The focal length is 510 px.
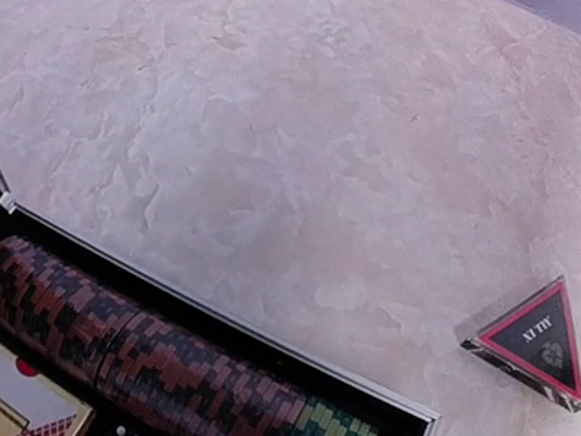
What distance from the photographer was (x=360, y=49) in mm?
329

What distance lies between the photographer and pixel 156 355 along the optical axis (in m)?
0.166

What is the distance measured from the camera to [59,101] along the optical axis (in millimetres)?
288

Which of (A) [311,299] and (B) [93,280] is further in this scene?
(A) [311,299]

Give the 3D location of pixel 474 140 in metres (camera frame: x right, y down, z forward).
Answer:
(0.111, -0.046, 0.293)

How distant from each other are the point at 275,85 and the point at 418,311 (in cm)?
15.9

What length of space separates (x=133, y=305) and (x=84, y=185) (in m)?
0.103

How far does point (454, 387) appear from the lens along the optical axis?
212 mm

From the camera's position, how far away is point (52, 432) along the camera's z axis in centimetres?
16.3

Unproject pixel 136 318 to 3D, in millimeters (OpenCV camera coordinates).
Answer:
(-55, 36, 176)

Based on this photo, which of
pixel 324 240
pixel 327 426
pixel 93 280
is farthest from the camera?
pixel 324 240

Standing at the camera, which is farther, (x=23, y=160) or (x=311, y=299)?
(x=23, y=160)

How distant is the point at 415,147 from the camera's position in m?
0.285

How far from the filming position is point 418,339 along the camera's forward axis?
0.224 meters

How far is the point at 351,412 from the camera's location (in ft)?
0.591

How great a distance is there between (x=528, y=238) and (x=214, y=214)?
0.168 metres

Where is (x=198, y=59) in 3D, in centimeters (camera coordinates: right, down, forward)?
(-5.7, -10.2, 31.4)

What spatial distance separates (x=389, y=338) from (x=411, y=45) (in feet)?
0.695

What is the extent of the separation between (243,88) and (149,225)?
4.23 inches

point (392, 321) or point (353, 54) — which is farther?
point (353, 54)

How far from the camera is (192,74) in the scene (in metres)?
0.306

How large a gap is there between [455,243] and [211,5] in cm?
23.9

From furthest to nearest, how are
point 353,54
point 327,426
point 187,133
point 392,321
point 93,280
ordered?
point 353,54 → point 187,133 → point 392,321 → point 93,280 → point 327,426
